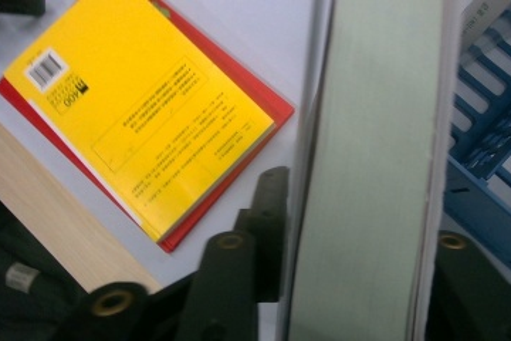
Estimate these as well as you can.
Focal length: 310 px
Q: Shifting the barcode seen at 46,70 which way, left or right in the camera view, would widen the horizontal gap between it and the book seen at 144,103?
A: left
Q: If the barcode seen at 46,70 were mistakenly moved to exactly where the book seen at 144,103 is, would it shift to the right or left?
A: right
